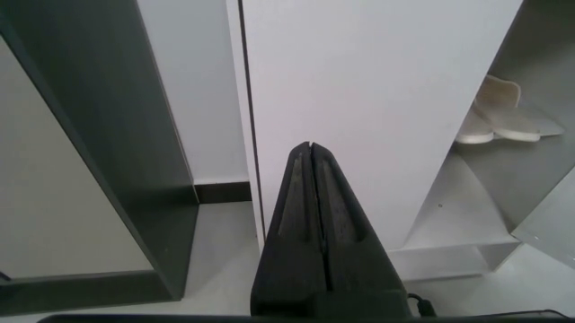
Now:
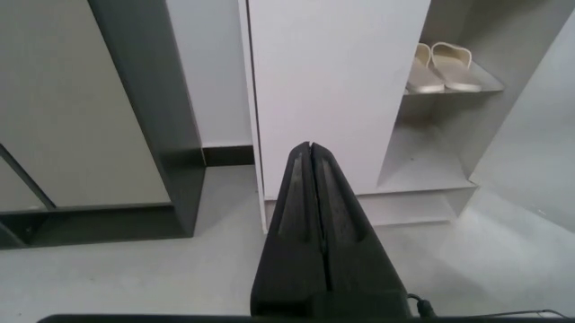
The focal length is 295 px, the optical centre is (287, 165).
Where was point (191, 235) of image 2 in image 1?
[181, 296]
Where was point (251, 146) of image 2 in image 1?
[248, 184]
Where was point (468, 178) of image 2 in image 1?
[511, 233]
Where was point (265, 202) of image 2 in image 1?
hidden
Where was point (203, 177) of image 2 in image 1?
[196, 216]
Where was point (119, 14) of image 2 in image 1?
[72, 56]
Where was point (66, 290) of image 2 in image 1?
out of view
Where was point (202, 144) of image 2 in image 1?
[194, 181]
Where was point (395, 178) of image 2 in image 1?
[423, 232]
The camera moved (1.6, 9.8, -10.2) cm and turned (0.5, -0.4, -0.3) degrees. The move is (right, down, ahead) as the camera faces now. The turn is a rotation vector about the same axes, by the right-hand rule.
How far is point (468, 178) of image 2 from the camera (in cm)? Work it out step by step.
Match in image 1: (511, 233)
Lens distortion: small
Without the rotation = (511, 233) rotated by (-0.5, 0.4, 0.3) degrees = (514, 237)
Shift in y = 237 − 178 = 59 px
Pixels from centre = 237 − 165 = 72 px
Depth = (focal length × move down − pixels from centre × move ahead) ÷ shift = (295 × 9.8 − 72 × (-10.2)) ÷ 59 = (2891 − (-734.4)) ÷ 59 = 3625.4 ÷ 59 = 61.4 cm
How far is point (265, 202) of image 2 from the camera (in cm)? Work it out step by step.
Match in image 1: hidden, so can't triangulate
Estimated depth ≈ 61.6 cm
